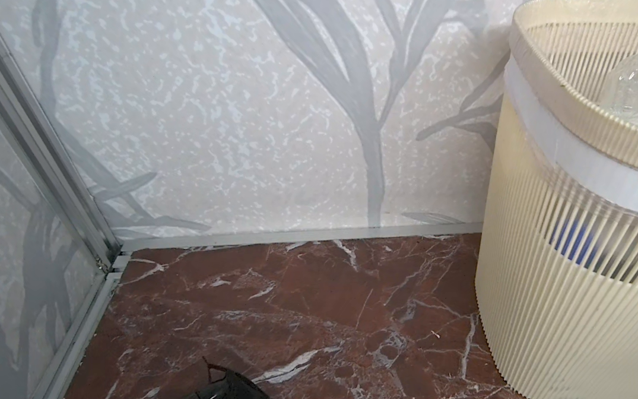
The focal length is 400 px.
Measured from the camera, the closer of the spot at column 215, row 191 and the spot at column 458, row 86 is the spot at column 458, row 86.
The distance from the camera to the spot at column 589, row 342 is 27.9 cm.
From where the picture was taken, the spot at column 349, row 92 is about 49.5 cm away.
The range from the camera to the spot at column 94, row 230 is 59.9 cm.
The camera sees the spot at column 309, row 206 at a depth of 59.7 cm.
